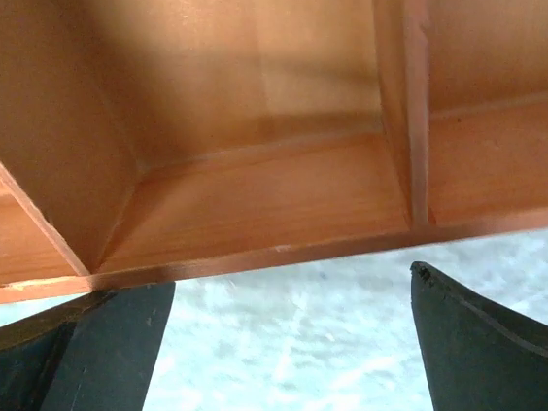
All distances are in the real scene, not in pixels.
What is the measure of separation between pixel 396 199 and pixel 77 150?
0.267ft

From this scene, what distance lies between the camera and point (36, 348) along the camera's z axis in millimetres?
77

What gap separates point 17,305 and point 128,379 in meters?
0.122

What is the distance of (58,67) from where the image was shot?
108 millimetres

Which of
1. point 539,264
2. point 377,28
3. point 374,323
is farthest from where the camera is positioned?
point 374,323

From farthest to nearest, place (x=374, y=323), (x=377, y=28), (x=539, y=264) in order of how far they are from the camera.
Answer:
(x=374, y=323), (x=539, y=264), (x=377, y=28)

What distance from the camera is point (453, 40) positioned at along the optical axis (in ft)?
0.355

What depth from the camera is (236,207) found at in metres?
0.115

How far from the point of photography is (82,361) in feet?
0.299

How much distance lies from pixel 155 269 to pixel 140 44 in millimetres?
60

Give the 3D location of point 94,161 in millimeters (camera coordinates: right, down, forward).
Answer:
(-48, -12, 116)

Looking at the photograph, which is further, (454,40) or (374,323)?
(374,323)

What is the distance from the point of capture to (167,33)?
4.45 inches

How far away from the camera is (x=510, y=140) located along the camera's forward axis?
107 millimetres

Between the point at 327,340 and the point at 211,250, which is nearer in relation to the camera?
the point at 211,250

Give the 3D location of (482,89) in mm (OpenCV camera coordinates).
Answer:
(59, -33, 116)

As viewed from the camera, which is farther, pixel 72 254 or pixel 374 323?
pixel 374 323

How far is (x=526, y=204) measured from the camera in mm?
92

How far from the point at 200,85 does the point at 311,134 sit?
3.5 cm

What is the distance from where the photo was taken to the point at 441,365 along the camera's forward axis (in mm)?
108

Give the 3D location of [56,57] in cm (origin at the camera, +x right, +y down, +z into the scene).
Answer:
(-5.3, -3.6, 10.7)

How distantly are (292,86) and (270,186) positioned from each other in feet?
0.094

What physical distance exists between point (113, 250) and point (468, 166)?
95 mm
